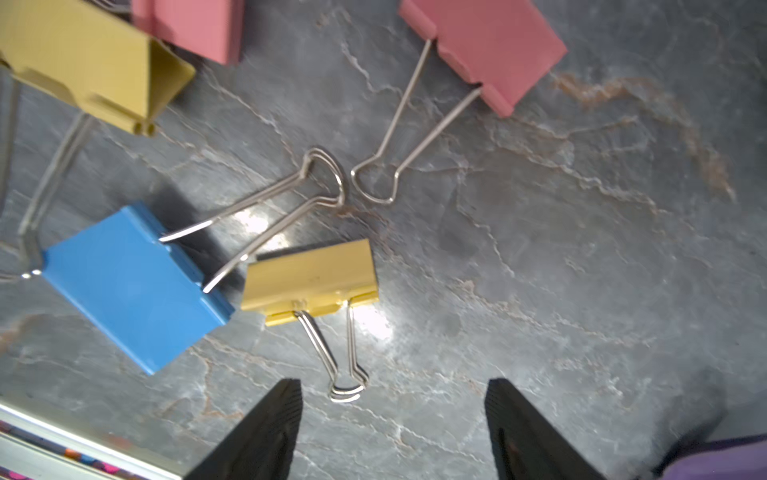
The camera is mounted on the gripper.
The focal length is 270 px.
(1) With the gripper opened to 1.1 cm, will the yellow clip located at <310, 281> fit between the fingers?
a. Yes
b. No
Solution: b.
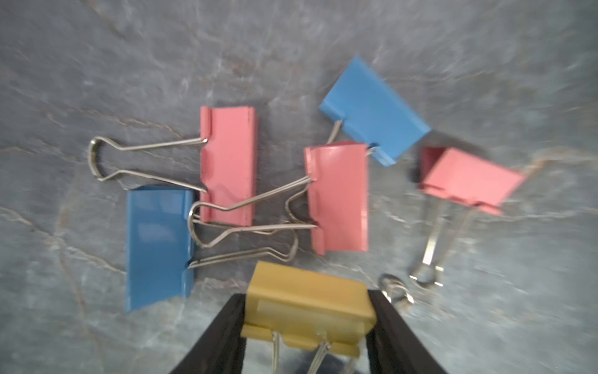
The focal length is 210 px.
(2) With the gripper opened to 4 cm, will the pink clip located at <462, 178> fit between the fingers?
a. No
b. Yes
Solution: b.
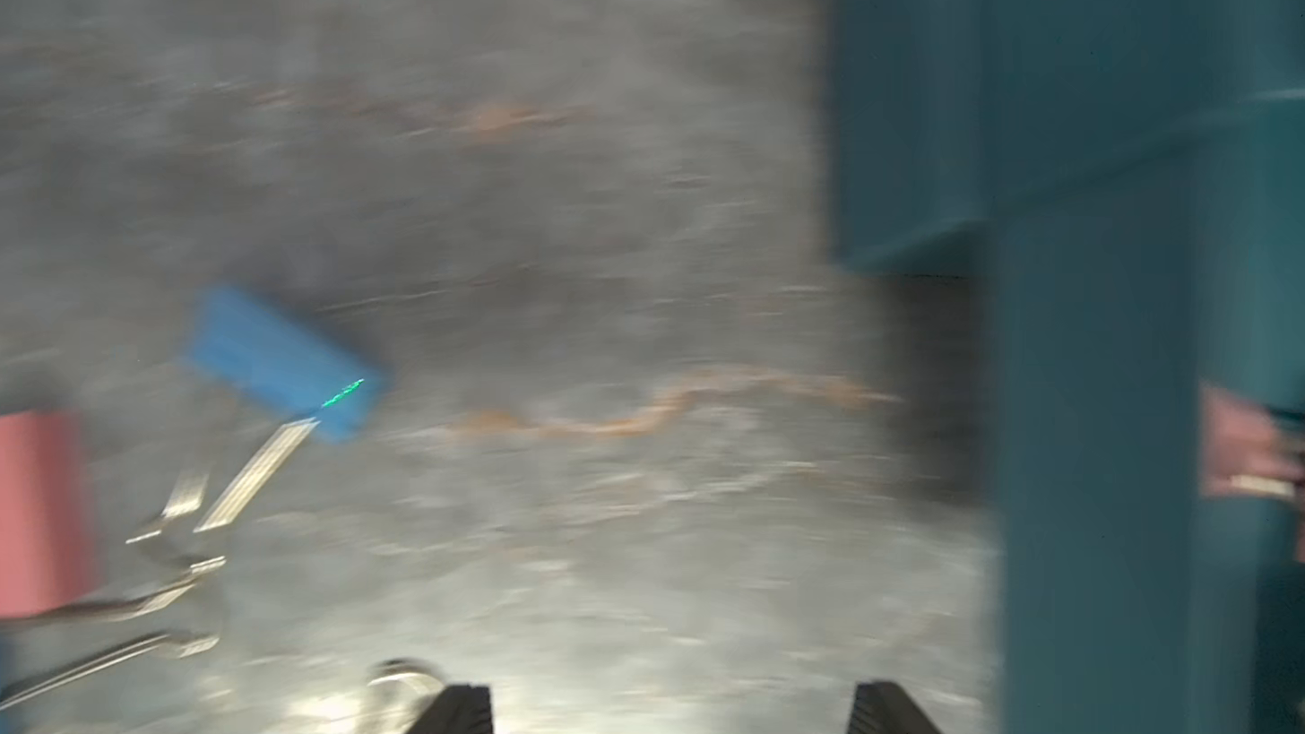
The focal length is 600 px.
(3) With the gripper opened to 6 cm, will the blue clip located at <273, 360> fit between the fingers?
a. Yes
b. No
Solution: a.
